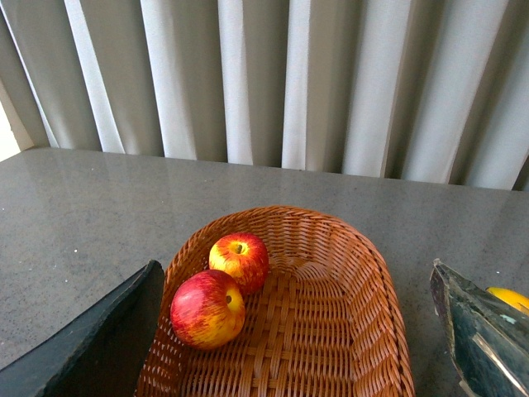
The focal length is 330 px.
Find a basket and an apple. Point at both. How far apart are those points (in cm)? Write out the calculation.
Basket: at (322, 334), depth ≈ 34.1 cm
Apple: at (208, 312), depth ≈ 29.0 cm
Offset across the image ≈ 11.7 cm
Depth offset = 34.1 − 29.0 = 5.1 cm
Straight-line distance = √(offset across the image² + depth offset²) = √(11.7² + 5.1²) = 12.8 cm
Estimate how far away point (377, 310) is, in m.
0.317
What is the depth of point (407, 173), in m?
0.690
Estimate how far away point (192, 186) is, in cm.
65.0
